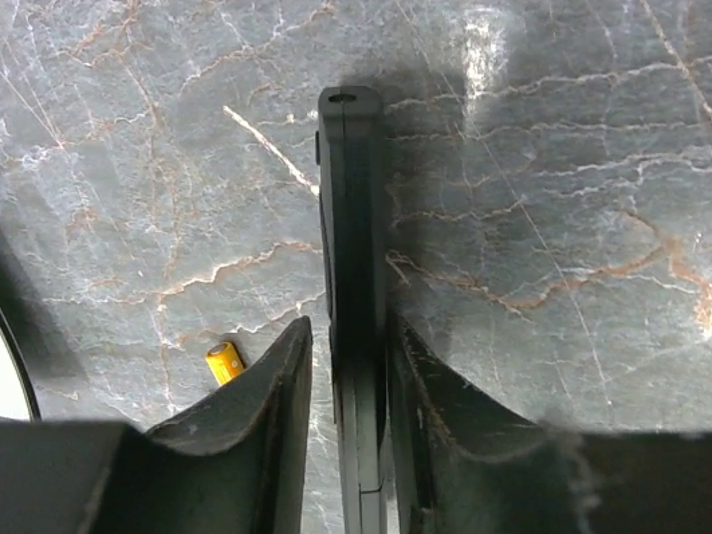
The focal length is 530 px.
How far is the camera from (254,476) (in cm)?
6.7

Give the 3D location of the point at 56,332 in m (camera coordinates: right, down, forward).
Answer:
(-0.135, 0.029, 0.237)

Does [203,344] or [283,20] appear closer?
[283,20]

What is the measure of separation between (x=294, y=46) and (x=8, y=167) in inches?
5.42

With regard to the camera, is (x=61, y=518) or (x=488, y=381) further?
(x=488, y=381)

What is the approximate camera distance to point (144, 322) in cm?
20.4

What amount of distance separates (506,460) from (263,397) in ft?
0.186

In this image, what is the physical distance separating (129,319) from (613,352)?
6.78 inches

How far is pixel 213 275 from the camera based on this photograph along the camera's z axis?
17.5 cm

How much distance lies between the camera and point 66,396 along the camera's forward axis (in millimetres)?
261

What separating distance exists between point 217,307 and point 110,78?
7.9cm

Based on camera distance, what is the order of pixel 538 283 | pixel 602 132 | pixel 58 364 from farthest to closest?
pixel 58 364 > pixel 538 283 > pixel 602 132

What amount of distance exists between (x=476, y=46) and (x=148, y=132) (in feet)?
0.333

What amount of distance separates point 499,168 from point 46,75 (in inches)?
5.75

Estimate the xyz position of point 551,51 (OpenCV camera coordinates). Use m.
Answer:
(0.039, -0.043, 0.103)

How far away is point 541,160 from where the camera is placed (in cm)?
11.4

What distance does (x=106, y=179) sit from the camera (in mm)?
177

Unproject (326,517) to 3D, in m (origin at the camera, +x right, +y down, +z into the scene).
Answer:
(-0.012, 0.100, 0.209)

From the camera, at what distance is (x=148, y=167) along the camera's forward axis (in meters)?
0.166

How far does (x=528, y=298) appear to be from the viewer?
0.129 meters

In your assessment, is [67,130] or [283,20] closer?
[283,20]

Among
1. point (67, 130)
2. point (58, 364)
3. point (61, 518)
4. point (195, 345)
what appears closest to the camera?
point (61, 518)

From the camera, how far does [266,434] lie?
0.257 feet
